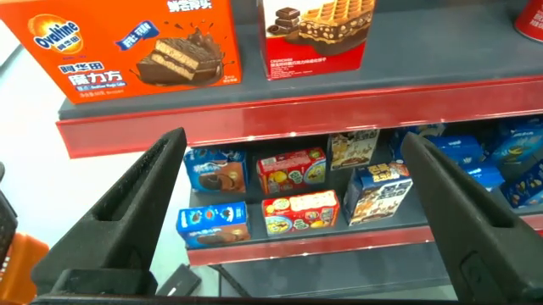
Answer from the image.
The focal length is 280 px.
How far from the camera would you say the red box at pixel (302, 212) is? I'd say 21.4 inches.
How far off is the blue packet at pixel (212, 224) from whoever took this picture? Roughly 20.7 inches from the viewpoint.
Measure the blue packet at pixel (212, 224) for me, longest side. Estimated 5.3 inches.
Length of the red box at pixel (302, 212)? Around 5.8 inches, longest side.
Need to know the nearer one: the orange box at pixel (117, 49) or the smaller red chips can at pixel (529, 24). That would be the orange box.
